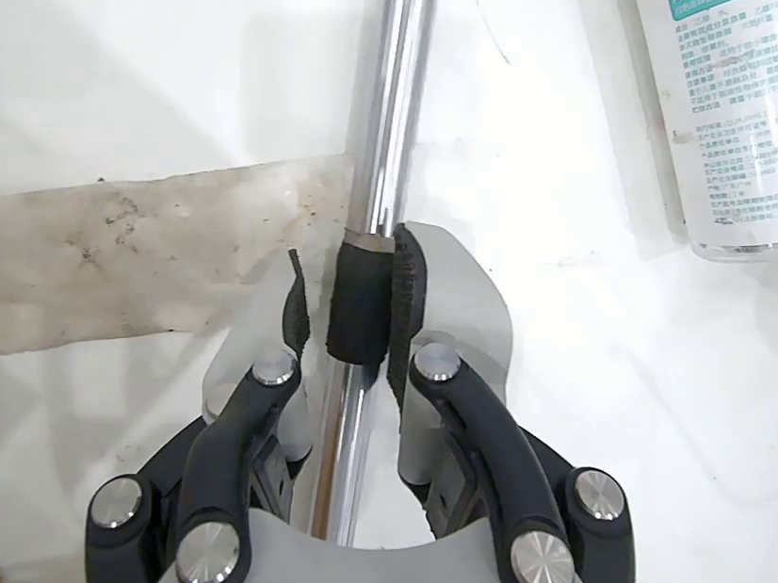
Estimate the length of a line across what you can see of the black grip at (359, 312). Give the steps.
Physical size ≈ 3.1 cm
Opposite edges: (355, 363), (366, 250)
Size in pixels = √((366 - 355)² + (363 - 250)²) = 114 px
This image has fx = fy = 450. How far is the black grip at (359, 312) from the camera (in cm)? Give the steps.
Distance = focal length · physical size / size in pixels = 450 · 3.1 / 114 = 12.2 cm
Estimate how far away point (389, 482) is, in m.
0.153
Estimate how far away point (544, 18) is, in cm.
13.5
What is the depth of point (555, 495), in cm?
7.2
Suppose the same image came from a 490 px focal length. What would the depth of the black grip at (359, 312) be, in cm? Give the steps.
Distance = focal length · physical size / size in pixels = 490 · 3.1 / 114 = 13.3 cm
